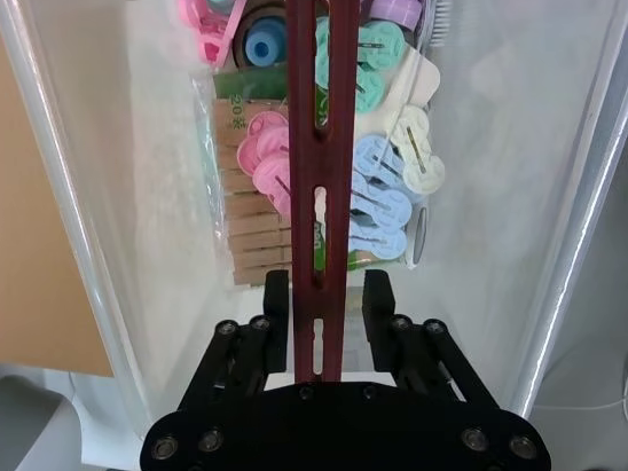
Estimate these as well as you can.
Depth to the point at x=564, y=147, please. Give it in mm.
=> Approximately 306 millimetres.
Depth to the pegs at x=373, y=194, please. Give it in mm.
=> Approximately 290 millimetres.
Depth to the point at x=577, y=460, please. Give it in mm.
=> Approximately 1299 millimetres.
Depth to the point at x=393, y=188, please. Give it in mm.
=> Approximately 291 millimetres.
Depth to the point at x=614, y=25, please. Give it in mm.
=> Approximately 266 millimetres.
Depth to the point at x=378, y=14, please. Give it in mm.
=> Approximately 252 millimetres.
